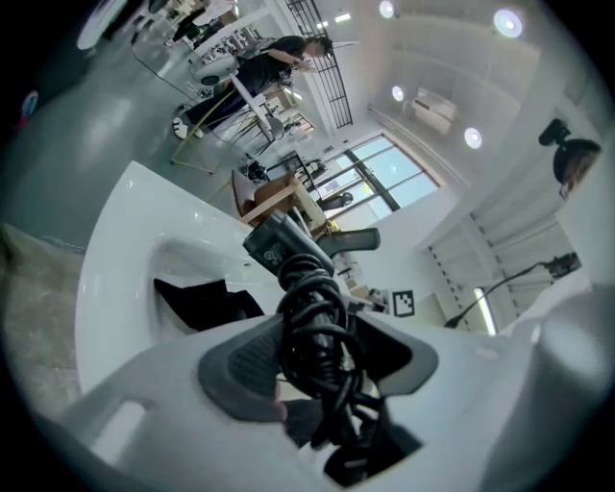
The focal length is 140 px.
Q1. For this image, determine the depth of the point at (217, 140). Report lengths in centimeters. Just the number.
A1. 139.8

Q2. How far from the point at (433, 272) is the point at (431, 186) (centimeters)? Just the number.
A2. 288.2

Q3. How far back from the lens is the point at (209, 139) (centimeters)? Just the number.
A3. 123.6

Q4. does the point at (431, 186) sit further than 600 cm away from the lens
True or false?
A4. false

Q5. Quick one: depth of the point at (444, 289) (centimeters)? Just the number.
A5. 298.5

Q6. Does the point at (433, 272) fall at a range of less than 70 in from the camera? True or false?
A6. false

